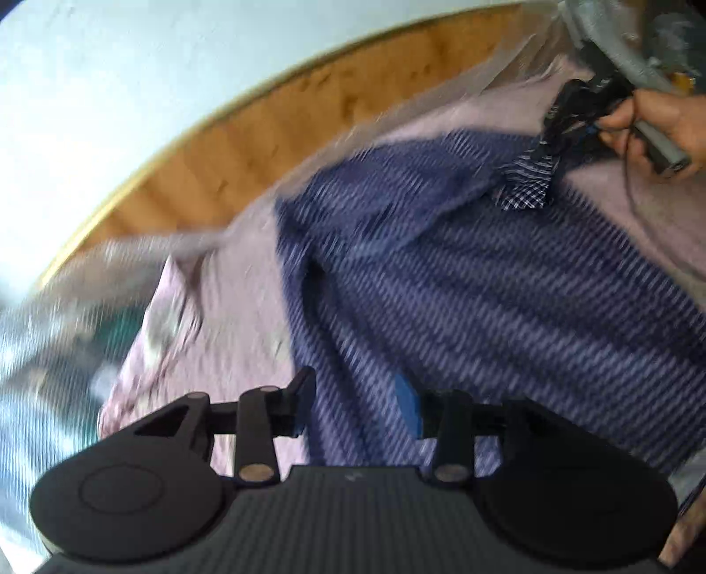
What distance separates point (x=597, y=265) from the camera? Answer in a sentence. From the viewpoint of this photo, point (x=597, y=265) is 26.8 cm away.
Tell me how far into the scene the navy checked shirt located at (x=463, y=283) sits, measured from the camera. Answer in a sentence. Looking through the camera, the navy checked shirt located at (x=463, y=283) is about 32.3 cm away.
Please compute the straight-line distance between the navy checked shirt located at (x=463, y=283) and the wooden wall located at (x=274, y=133). Answer in a sentence. The vector from the navy checked shirt located at (x=463, y=283) to the wooden wall located at (x=274, y=133) has a length of 42.5 cm.
What's the depth to the wooden wall located at (x=274, y=133)? Answer in a sentence. The picture puts the wooden wall located at (x=274, y=133) at a depth of 52.0 cm.
How far away does point (x=318, y=452) sit from the point where this was shot? Tell me briefly. Measured from the camera, point (x=318, y=452) is 26.6 cm away.
